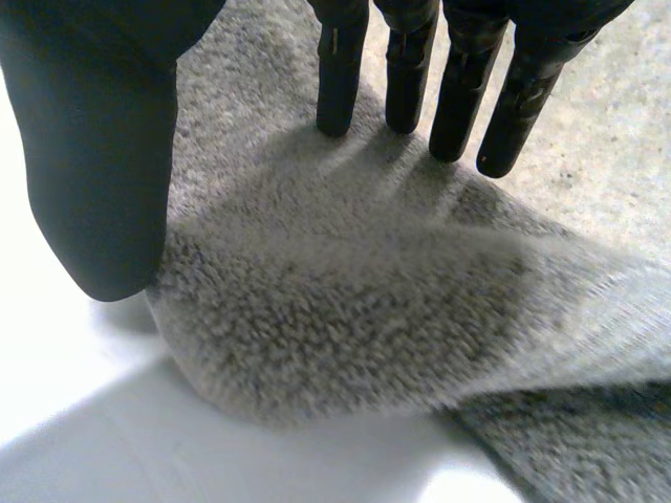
1. What's the z-distance of the point at (652,197) from the camera?
52.9 cm
2. So is the point at (594,86) further from the camera than 110 cm, would you say? Answer yes or no.
no
3. Q: distance between the point at (589,161) and the point at (634,119)?
6.9 cm
4. Give me the range from the camera to the point at (603,81).
53.0 cm
